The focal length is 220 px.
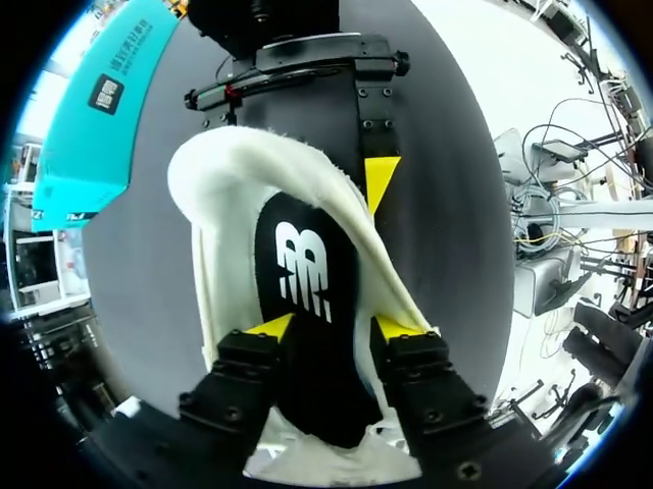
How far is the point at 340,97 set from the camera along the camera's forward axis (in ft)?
0.50

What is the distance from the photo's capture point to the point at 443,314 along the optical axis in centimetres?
15.2

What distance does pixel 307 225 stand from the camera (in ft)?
0.38

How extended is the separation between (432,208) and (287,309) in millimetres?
125

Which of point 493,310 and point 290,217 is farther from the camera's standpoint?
point 493,310

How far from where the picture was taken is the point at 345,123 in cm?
15.4

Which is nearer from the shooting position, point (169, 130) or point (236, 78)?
point (236, 78)

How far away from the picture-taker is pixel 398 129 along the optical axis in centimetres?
15.0

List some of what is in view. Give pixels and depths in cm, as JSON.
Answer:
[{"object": "black insole", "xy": [307, 296], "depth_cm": 11.8}]

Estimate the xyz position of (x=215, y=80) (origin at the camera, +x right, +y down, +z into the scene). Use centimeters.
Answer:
(-12.8, -17.6, 16.3)

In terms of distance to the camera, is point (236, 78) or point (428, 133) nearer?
point (236, 78)

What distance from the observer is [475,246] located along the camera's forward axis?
5.79 inches

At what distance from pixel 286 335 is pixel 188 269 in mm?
143

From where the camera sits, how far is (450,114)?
144 mm

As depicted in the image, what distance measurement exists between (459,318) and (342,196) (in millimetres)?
151

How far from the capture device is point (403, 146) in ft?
0.49

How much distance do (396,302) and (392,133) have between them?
89mm

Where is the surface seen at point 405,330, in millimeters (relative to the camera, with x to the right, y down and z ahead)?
(35, 43, 92)
